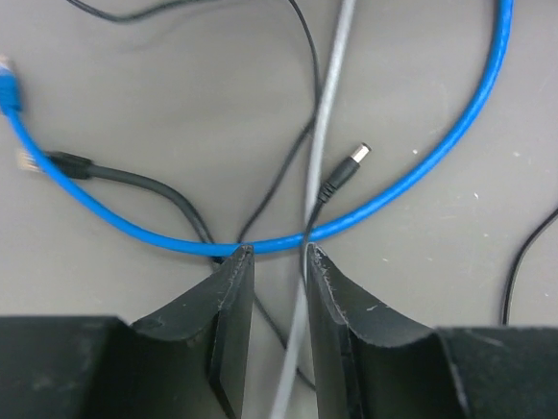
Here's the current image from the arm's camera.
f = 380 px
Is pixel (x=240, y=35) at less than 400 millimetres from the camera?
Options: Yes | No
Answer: Yes
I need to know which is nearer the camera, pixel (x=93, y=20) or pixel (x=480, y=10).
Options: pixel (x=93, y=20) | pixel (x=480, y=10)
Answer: pixel (x=480, y=10)
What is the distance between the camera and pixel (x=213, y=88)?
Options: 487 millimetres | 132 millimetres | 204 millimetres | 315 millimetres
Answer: 204 millimetres
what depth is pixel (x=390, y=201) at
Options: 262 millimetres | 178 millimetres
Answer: 178 millimetres
